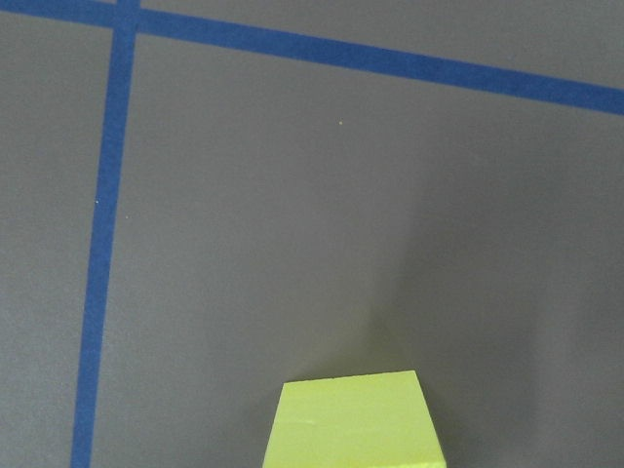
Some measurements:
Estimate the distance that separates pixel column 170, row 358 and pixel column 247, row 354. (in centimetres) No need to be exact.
~4 cm

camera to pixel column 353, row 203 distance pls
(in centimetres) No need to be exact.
~19 cm

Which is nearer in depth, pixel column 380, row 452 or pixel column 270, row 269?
pixel column 380, row 452

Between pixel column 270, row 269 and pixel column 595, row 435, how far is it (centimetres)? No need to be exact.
~17 cm

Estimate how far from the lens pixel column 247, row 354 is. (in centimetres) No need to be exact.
~21 cm

